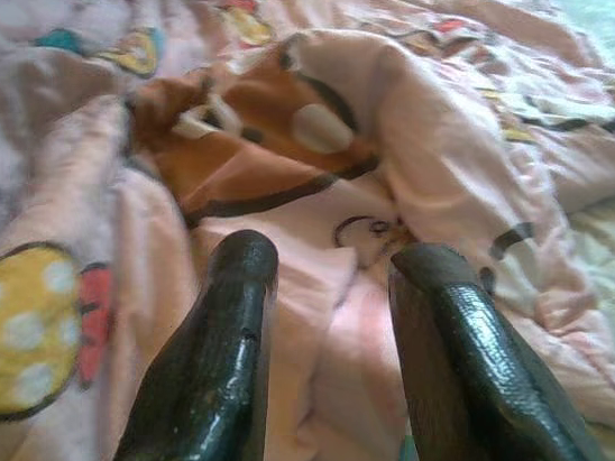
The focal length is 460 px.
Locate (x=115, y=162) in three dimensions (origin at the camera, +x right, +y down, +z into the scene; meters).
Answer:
(-0.112, -0.040, 0.263)

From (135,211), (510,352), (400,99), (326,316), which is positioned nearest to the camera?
(510,352)

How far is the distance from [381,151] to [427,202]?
0.054 m

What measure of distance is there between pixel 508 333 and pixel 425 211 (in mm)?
218

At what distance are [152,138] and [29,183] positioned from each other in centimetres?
7.9

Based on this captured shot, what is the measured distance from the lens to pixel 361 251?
0.299m

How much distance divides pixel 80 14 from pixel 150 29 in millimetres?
55

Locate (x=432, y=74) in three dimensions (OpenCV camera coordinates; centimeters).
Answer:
(8.1, -10.2, 29.9)

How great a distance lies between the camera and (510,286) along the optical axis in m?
0.270

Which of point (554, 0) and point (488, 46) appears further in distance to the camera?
point (554, 0)

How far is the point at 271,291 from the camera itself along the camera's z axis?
0.294 feet

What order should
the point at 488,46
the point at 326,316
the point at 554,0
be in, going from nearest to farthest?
1. the point at 326,316
2. the point at 488,46
3. the point at 554,0

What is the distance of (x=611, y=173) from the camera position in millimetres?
389

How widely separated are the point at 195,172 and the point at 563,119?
1.066 feet

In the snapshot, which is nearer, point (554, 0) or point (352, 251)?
point (352, 251)

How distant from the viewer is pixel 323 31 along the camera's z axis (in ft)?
1.033

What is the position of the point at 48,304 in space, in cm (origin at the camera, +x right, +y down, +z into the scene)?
(-11.0, 3.2, 19.0)

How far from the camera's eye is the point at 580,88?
55.2 centimetres

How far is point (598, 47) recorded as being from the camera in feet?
2.036

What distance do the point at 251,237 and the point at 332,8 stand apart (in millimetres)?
607

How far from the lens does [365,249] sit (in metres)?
0.301

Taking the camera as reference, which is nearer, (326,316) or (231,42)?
(326,316)

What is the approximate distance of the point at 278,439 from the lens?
8.81 inches
